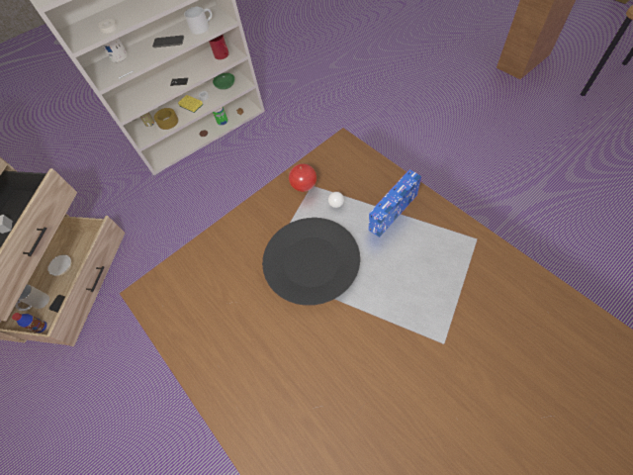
(1) Could you check if the box at pixel column 394, row 203 is closer to the camera than 60 centimetres? Yes or no?
Solution: no
(2) Give the depth of the point at column 342, row 199 relative to the camera. In cm, please. Tell me briefly.
Solution: Roughly 104.2 centimetres from the viewpoint.
(3) Checking: how far is the plate at pixel column 311, row 261 from my camera right now (cm)? Tell me briefly.
Solution: The depth is 98.5 centimetres.
